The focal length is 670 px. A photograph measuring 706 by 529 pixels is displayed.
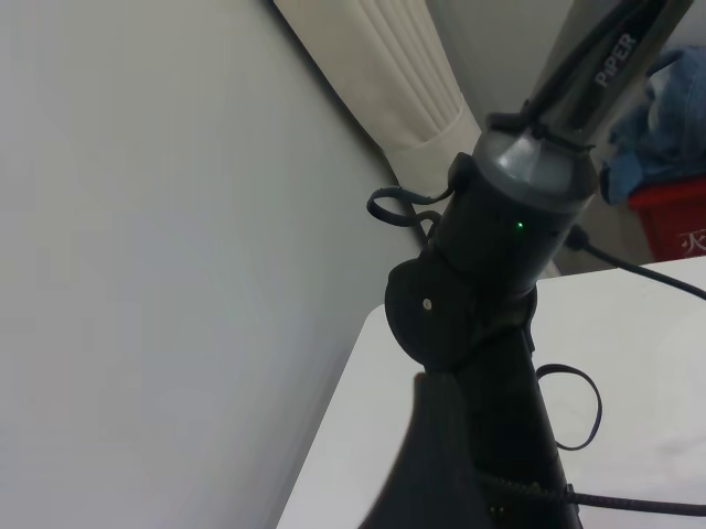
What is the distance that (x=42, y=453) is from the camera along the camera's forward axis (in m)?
0.581

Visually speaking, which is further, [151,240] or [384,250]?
[384,250]

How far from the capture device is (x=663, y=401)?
0.610 m

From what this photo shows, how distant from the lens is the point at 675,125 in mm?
1045

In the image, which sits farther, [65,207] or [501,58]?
[501,58]

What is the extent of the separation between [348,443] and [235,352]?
0.170m

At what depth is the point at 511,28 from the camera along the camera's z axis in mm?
1087

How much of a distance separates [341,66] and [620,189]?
531mm

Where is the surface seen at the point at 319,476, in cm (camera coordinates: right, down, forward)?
(-4.4, 22.2, 73.5)

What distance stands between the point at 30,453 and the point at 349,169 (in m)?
0.627

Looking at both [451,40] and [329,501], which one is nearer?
[329,501]

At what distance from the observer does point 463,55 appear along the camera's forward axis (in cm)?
115.8

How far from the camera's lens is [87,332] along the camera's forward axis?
62.9 cm

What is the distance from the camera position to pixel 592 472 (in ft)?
1.946

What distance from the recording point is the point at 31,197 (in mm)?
597

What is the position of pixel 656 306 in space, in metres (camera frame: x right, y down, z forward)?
(0.297, 0.034, 0.683)

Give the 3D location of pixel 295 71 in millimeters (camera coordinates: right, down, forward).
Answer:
(-92, -284, 953)

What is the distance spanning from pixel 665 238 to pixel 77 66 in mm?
1019

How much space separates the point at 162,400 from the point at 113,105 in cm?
30.3

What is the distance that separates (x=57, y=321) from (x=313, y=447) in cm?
31.3

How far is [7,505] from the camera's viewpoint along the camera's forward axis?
0.551 metres
